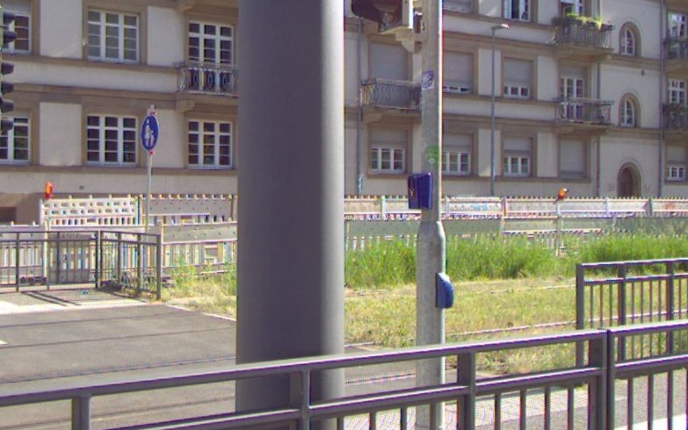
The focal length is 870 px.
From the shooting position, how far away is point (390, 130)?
34.1 metres

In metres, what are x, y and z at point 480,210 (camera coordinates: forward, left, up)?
(20.29, -2.95, 0.10)

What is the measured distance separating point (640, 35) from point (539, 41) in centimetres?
736

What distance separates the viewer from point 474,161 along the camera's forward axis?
36919mm

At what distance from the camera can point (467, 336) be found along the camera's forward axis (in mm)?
9705

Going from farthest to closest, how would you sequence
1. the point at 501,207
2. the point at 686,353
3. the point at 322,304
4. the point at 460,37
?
the point at 460,37 > the point at 501,207 > the point at 322,304 > the point at 686,353

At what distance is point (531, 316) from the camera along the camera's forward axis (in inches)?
430

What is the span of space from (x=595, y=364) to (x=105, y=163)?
809 inches

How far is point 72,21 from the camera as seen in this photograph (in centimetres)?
2530

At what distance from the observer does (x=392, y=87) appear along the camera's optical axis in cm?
3414

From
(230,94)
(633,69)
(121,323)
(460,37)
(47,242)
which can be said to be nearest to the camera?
(230,94)

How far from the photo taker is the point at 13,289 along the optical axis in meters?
12.6

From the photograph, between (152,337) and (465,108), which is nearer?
(152,337)

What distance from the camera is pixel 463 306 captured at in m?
11.5

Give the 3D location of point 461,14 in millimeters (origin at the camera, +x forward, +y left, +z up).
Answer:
(36277, -4613, 7812)

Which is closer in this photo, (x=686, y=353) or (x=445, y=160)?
(x=686, y=353)

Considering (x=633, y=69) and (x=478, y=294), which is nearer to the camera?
(x=478, y=294)

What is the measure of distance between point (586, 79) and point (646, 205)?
14.2 metres

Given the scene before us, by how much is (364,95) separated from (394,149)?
286cm

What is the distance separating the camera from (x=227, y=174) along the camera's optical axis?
271 cm

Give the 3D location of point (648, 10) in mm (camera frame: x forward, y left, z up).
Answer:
(44402, -14172, 9382)

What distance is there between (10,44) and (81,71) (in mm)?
2262

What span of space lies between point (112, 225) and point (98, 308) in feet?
9.69
